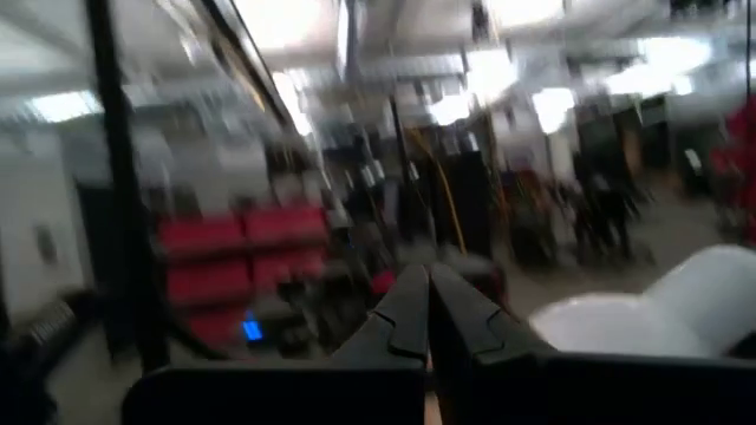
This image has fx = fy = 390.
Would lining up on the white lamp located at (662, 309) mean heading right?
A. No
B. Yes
B. Yes
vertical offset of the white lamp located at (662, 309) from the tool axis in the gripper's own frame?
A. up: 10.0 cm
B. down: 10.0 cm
B. down: 10.0 cm
